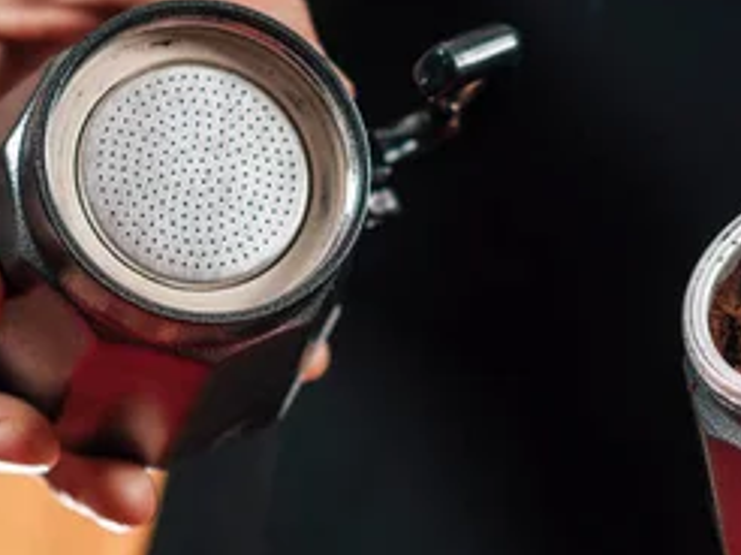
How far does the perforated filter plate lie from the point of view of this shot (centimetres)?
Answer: 61.4 cm
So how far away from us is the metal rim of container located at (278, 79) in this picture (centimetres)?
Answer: 62.3 cm
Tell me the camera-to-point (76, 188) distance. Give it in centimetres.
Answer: 60.4 cm
